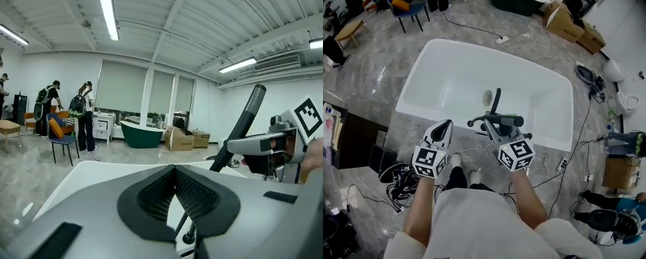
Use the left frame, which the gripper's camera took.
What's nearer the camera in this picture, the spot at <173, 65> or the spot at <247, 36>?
spot at <247, 36>

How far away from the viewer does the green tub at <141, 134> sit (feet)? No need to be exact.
8

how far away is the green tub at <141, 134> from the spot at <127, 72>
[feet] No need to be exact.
7

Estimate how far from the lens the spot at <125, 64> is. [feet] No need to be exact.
9

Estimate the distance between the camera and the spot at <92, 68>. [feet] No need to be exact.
8

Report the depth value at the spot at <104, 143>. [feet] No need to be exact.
9

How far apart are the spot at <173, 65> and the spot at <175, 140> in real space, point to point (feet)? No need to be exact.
8

